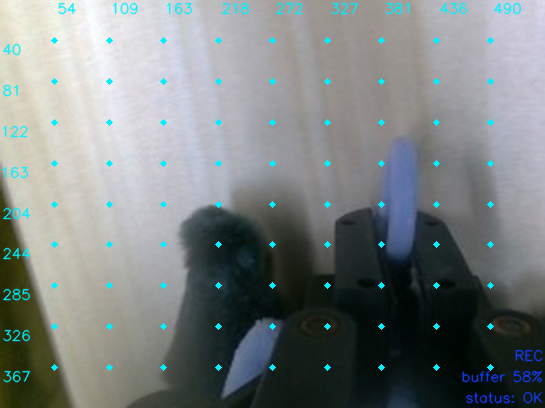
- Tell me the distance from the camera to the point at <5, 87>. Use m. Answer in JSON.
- {"estimate_m": 0.127}
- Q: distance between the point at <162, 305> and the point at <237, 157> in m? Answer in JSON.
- {"estimate_m": 0.046}
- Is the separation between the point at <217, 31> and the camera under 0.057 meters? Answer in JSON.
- {"estimate": false}
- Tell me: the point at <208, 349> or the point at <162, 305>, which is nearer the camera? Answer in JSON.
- {"estimate": "point at <208, 349>"}
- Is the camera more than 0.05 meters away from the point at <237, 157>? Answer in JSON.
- {"estimate": true}
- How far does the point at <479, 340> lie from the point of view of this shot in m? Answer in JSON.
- {"estimate_m": 0.063}
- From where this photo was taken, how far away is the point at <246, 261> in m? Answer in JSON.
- {"estimate_m": 0.094}
